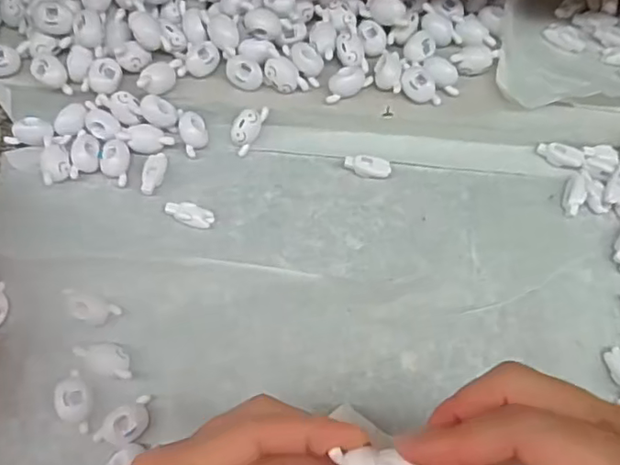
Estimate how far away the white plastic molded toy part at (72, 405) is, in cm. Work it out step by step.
Edge pixels: (76, 370), (70, 424)
Actual size ≈ 2.9 cm
Size in pixels = √((76 − 70)² + (424 − 370)²) = 54 px
Focal length ≈ 560 px
Depth = focal length × actual size / size in pixels = 560 × 2.9 / 54 = 30.1 cm
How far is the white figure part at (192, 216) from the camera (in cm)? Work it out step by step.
Edge pixels: (165, 203), (213, 224)
Actual size ≈ 3.2 cm
Size in pixels = √((213 − 165)² + (224 − 203)²) = 52 px
Depth = focal length × actual size / size in pixels = 560 × 3.2 / 52 = 34.5 cm
